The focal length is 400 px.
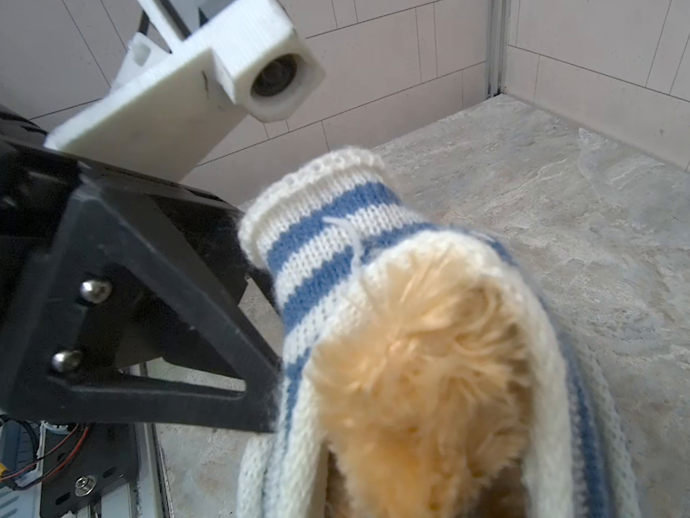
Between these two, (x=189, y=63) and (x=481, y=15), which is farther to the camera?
(x=481, y=15)

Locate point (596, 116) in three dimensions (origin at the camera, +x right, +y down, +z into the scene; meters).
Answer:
(0.431, -0.227, 0.627)

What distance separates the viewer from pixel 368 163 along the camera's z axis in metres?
0.112

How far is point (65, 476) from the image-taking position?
15.01 inches

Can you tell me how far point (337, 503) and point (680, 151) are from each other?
692 millimetres

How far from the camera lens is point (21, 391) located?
0.422ft

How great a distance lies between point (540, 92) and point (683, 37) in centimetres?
25.9

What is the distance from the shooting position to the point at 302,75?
158mm

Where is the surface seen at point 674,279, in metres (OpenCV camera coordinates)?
(0.358, 0.021, 0.385)

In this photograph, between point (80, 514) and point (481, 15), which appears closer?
point (80, 514)

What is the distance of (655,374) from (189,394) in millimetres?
384

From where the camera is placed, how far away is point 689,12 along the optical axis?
45.6 centimetres

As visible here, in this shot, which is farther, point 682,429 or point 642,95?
point 642,95

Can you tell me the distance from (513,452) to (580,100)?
75.0 centimetres

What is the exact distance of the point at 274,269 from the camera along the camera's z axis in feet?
0.351

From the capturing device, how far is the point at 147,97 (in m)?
0.143

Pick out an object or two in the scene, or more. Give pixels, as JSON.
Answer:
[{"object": "bear", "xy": [422, 348]}]

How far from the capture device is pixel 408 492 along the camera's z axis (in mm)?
66
